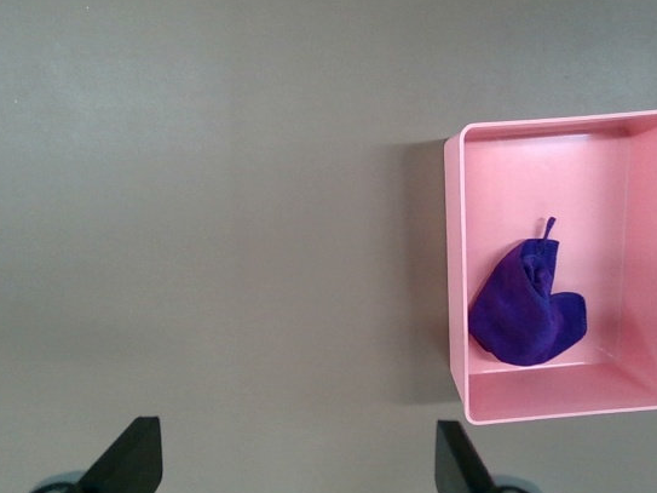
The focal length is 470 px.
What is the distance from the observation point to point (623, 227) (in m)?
0.569

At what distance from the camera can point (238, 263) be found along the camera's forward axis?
0.574 m

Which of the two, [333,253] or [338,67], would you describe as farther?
[333,253]

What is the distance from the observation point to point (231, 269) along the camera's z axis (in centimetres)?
57.5

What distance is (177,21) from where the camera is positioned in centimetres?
52.6

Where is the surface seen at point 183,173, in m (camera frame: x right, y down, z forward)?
(-0.171, -0.085, 0.555)

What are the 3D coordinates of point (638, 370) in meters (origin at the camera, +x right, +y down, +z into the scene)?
(0.380, 0.152, 0.560)

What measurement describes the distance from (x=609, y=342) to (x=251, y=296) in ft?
1.522

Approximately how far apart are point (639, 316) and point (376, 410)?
13.57 inches

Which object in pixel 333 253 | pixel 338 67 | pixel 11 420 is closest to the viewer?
pixel 338 67

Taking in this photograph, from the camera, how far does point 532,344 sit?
537mm

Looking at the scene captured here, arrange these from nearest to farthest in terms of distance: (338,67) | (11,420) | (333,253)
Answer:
1. (338,67)
2. (333,253)
3. (11,420)

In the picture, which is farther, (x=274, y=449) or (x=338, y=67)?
(x=274, y=449)

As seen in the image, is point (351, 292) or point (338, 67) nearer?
point (338, 67)

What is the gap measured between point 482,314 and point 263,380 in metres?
0.289

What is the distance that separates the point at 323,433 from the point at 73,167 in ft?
1.489

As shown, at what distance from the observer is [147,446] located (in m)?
0.138

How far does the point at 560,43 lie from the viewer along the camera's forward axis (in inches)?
20.94

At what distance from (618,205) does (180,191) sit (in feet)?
1.736

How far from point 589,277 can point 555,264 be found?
0.049 meters

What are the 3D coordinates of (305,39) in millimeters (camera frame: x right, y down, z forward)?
(-26, -232, 530)

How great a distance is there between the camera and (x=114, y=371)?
1.963 feet

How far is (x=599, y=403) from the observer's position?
0.515 metres
